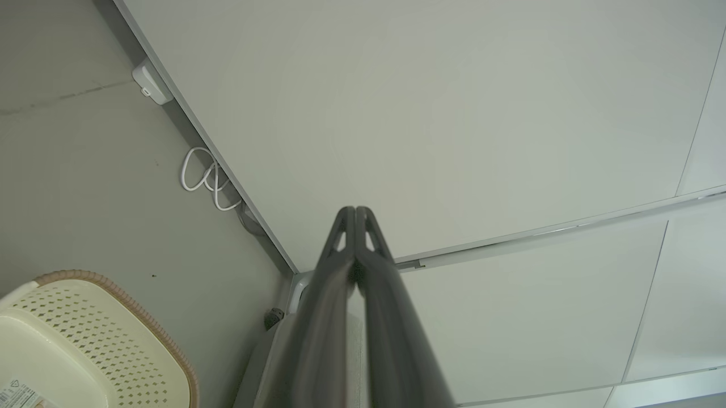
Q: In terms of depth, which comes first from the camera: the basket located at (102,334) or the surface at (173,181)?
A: the basket located at (102,334)
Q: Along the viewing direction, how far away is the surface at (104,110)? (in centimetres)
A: 53.4cm
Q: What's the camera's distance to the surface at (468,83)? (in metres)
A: 0.613m
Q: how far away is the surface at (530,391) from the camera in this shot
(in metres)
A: 1.375m
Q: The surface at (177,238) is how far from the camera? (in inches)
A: 24.7in
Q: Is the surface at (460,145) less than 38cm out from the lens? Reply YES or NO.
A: NO
